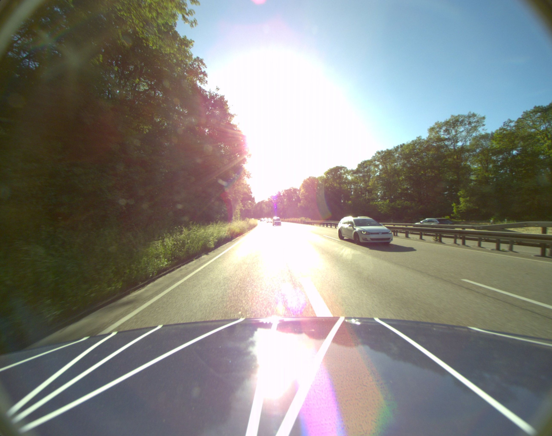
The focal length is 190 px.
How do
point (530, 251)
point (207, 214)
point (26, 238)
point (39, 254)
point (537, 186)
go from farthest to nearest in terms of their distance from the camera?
point (537, 186), point (207, 214), point (530, 251), point (26, 238), point (39, 254)

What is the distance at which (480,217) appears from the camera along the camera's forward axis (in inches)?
1520

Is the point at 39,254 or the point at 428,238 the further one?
the point at 428,238

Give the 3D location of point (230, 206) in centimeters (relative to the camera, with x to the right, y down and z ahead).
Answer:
(-734, -217, 3043)

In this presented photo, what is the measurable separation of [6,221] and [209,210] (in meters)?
15.4

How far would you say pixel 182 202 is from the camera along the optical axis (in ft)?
46.3

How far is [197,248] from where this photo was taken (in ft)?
28.3

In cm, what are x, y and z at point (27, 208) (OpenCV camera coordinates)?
(-730, -34, 567)

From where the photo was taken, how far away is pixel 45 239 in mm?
5001

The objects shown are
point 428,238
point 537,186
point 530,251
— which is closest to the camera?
point 530,251

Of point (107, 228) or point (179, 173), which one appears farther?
point (179, 173)

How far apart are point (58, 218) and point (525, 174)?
74531 mm

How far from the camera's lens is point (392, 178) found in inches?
2758

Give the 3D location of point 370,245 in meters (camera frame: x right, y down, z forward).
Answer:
(5.20, 1.40, 10.85)

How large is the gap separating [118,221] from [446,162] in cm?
6744

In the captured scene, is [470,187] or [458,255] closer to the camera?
[458,255]

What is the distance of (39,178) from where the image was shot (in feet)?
19.8

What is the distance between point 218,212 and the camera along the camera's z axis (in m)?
24.0

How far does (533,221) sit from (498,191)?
28.2 feet

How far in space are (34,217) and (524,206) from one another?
56.7m

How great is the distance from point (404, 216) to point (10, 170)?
209 feet

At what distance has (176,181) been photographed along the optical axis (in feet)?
45.8

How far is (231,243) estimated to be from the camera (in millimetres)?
13516
